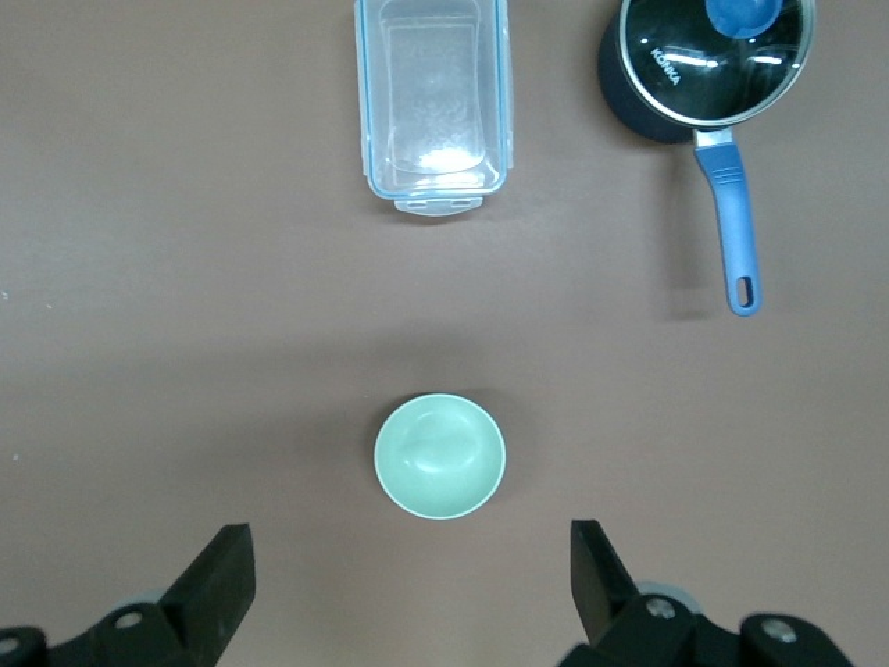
(1) From where this photo was taken, how far away is the green bowl at (439,455)?
[1] 59.6 cm
[2] 103.6 cm
Solution: 1
